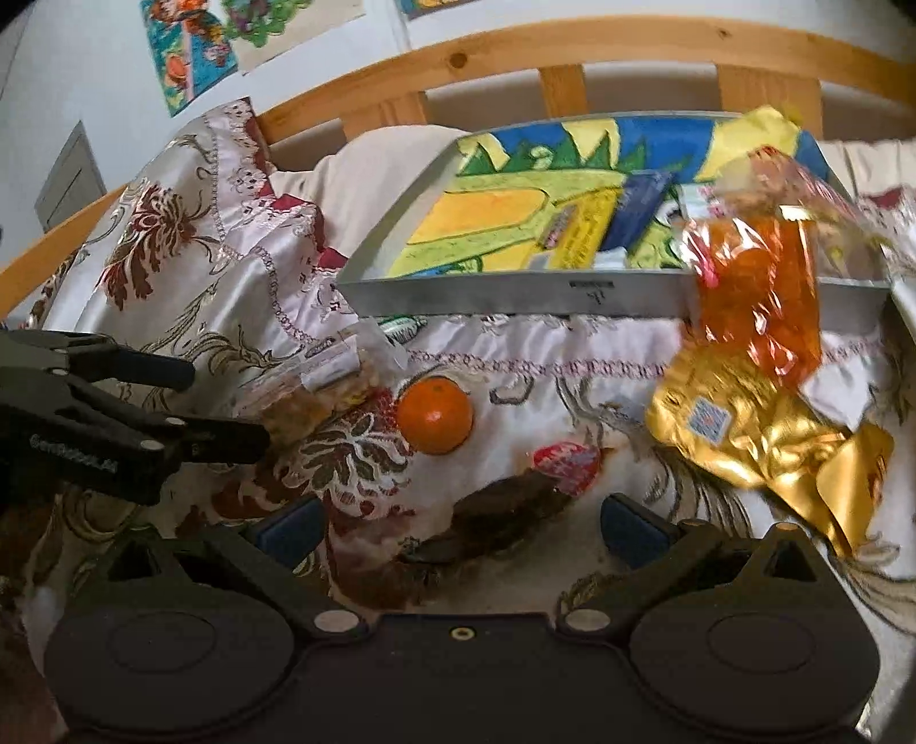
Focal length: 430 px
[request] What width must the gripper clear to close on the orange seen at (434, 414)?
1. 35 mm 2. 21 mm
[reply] 1
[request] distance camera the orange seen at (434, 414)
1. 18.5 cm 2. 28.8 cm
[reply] 1
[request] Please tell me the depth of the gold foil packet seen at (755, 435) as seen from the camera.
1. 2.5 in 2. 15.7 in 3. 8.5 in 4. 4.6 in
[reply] 4
